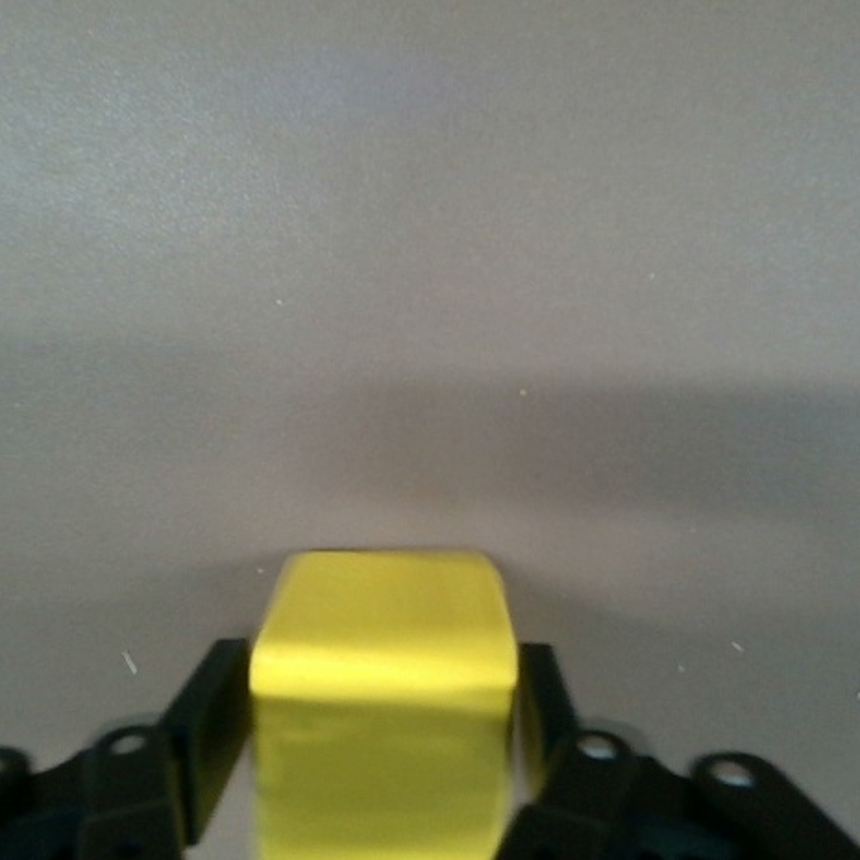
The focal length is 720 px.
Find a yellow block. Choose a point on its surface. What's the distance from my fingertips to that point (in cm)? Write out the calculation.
Where the fingertips would meet: at (388, 679), depth ≈ 16.4 cm
Yellow block: at (380, 703), depth ≈ 13.7 cm
Ahead = object depth - fingertip depth = 13.7 - 16.4 = -2.7 cm
Right of the fingertips ≈ 0.0 cm
Down from the fingertips ≈ -0.5 cm
Total distance = sqrt(ahead^2 + right^2 + down^2) = sqrt((-2.7)^2 + 0.0^2 + (-0.5)^2) = 2.7 cm
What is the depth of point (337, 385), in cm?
17.1
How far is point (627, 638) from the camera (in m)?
0.18
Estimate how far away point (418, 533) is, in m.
0.18
